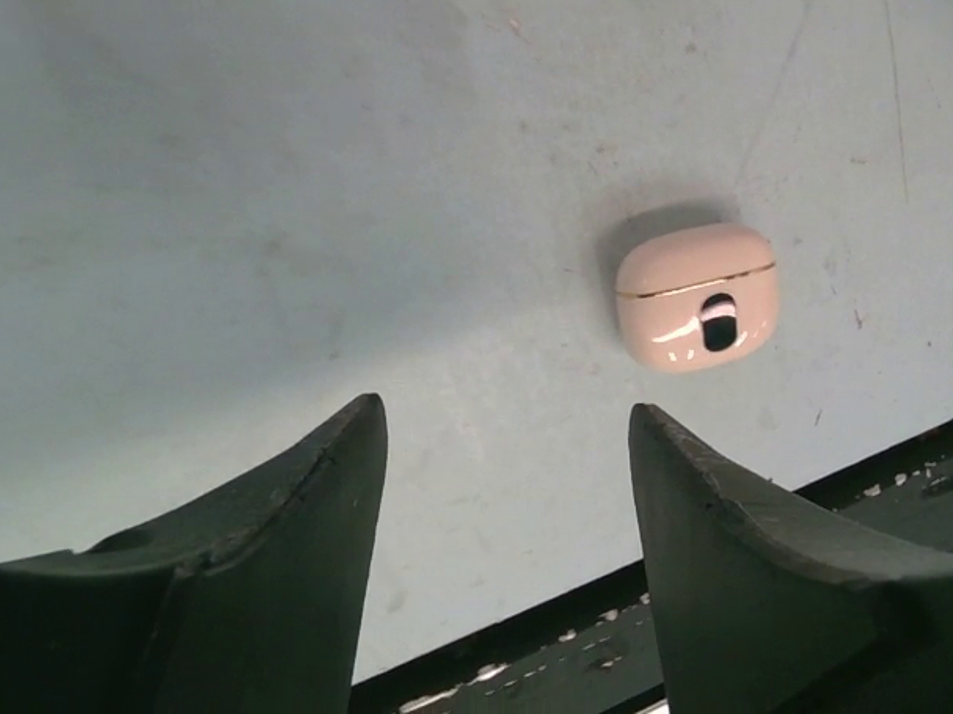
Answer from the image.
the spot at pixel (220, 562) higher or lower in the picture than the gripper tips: Lower.
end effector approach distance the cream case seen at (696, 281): 6.3 centimetres.
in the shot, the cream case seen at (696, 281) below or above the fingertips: Above.
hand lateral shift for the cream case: Right: 5.8 centimetres.
